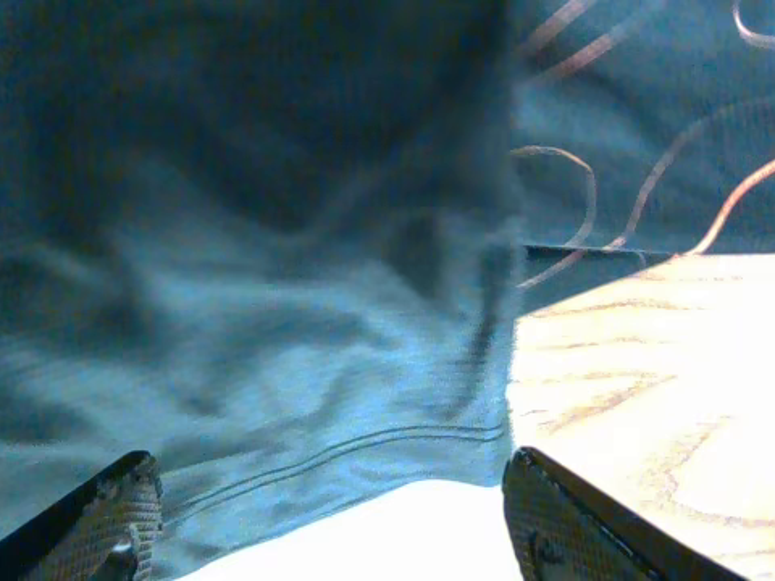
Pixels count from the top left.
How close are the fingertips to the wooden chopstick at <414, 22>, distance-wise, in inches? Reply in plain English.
I can't find the wooden chopstick in this picture.
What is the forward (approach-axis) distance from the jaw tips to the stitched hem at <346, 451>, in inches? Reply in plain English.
Only counting the approach direction, the stitched hem at <346, 451> is forward of the fingertip plane by 1.6 inches.
